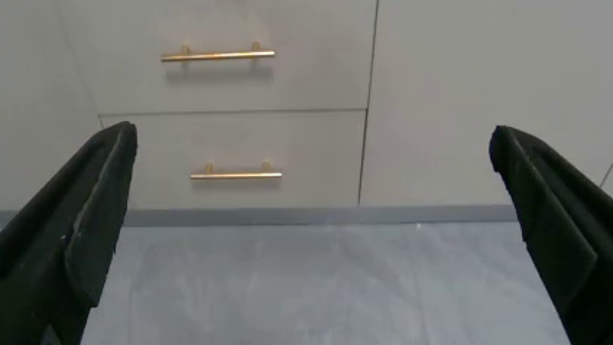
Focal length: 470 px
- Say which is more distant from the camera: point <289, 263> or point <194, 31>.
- point <289, 263>
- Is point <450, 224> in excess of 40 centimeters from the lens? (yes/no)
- Yes
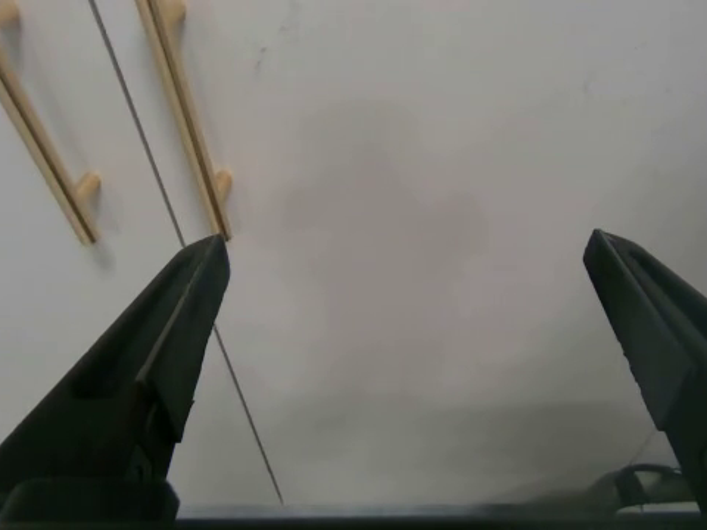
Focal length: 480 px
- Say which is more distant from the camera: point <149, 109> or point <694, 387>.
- point <149, 109>
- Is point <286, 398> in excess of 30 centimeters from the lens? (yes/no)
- Yes
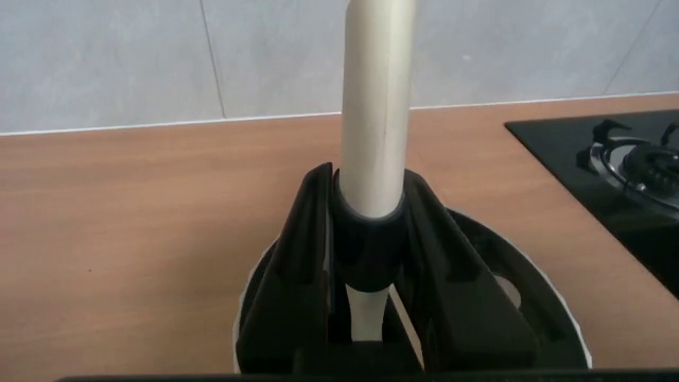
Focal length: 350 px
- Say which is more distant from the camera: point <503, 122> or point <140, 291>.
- point <503, 122>
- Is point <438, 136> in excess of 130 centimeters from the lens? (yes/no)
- No
